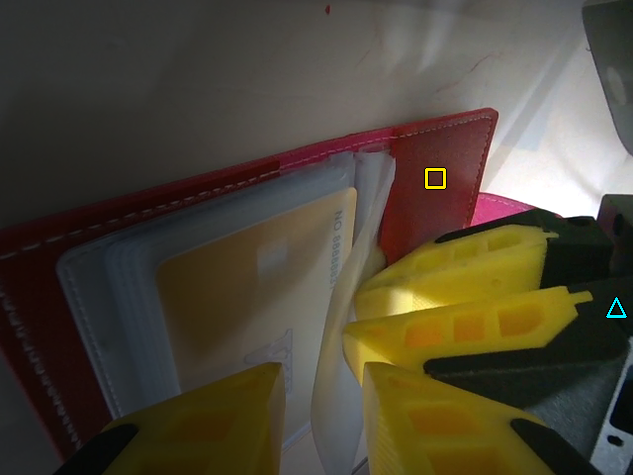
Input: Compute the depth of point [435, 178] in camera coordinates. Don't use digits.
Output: fourteen centimetres
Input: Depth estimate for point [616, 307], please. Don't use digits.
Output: eight centimetres
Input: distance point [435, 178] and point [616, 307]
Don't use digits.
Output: seven centimetres
